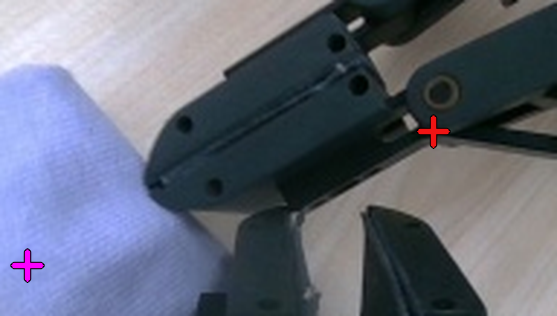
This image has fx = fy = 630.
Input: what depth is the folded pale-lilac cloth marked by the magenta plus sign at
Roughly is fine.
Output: 78 mm
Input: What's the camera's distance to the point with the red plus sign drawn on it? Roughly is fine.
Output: 92 mm
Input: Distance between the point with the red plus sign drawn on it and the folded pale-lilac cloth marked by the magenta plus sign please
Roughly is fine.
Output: 58 mm
